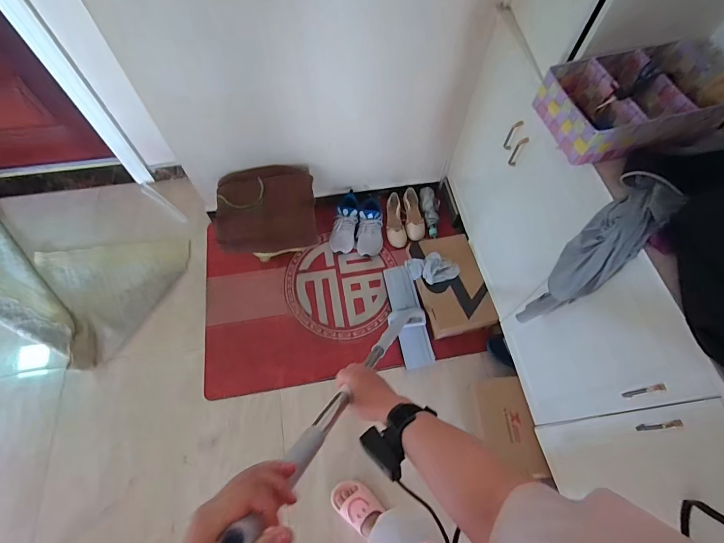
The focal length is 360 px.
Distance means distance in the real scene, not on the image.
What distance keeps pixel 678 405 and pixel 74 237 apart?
2.190 m

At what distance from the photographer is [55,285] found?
5.108 feet

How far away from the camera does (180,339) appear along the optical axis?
144.7cm

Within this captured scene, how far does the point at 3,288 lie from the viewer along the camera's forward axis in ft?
5.047

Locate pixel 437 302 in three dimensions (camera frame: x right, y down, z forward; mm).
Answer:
(298, 122, 1424)

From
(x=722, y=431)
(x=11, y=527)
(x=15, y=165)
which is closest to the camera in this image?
(x=722, y=431)

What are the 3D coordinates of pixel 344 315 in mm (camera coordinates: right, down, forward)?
(-73, 185, 1504)

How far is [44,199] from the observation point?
1.687 metres

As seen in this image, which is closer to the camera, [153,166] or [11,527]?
[11,527]

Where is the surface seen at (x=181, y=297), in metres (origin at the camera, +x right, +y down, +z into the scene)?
(-0.772, 0.113, 1.533)

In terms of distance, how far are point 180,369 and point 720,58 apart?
1819mm

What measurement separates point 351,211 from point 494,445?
1.061m

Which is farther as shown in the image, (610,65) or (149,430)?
(149,430)

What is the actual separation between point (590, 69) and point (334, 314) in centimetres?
113.6

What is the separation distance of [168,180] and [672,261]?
203.0 centimetres

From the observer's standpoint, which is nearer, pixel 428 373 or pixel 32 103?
pixel 428 373

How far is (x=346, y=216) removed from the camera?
1607 mm

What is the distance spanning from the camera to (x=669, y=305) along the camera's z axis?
645mm

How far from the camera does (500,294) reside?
137.1cm

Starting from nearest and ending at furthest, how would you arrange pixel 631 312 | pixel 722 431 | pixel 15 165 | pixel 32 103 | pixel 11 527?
1. pixel 722 431
2. pixel 631 312
3. pixel 11 527
4. pixel 32 103
5. pixel 15 165

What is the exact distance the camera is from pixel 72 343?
4.609 ft

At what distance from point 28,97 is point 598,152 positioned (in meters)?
2.190

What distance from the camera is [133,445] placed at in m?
1.247
